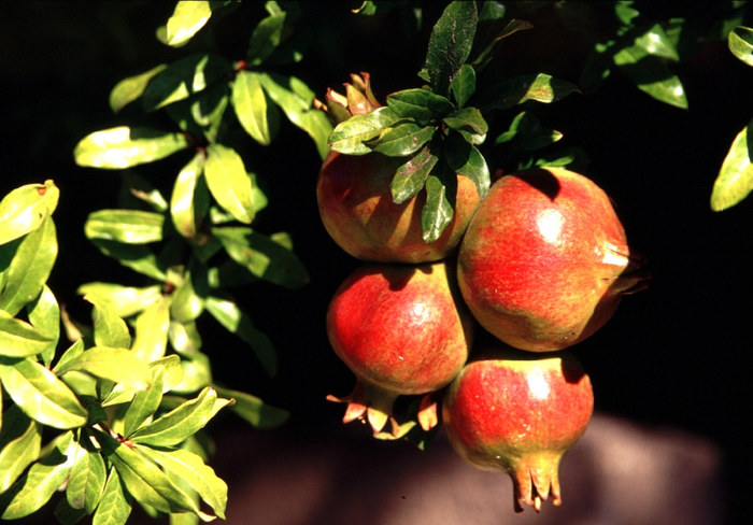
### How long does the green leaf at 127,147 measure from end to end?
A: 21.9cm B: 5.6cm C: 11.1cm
B

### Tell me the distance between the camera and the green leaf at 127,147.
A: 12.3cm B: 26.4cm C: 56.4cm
C

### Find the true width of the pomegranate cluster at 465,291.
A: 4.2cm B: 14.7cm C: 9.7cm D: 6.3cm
B

